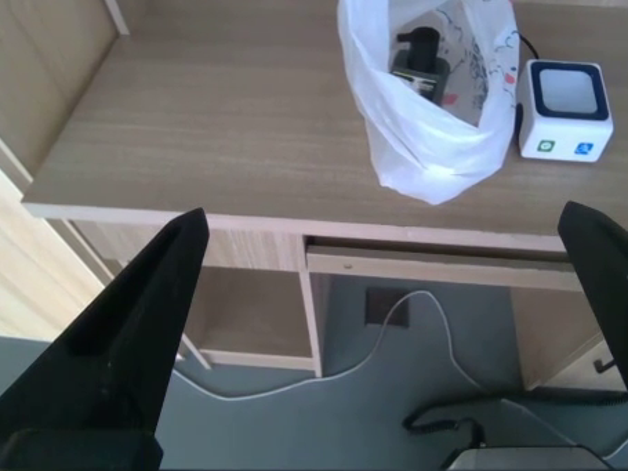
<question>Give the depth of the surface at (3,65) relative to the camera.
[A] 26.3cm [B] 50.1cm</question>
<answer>B</answer>
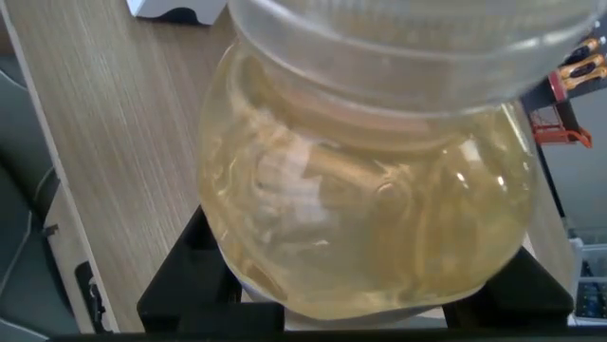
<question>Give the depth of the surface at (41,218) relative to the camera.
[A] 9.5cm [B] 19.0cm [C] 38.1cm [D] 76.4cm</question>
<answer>D</answer>
